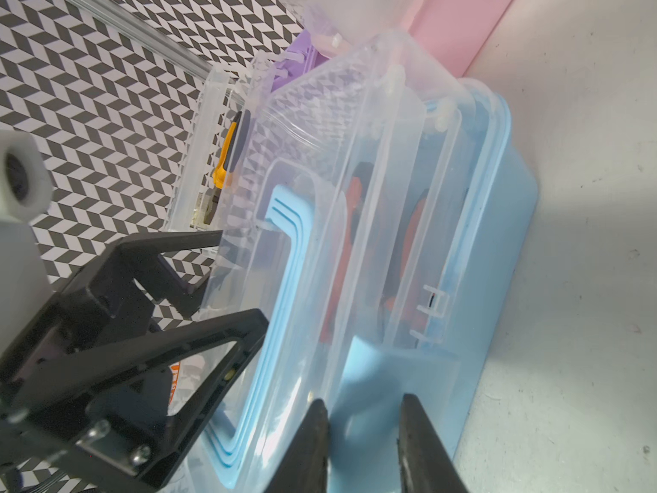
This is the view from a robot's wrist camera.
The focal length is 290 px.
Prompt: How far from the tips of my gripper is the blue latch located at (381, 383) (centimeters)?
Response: 1.8 centimeters

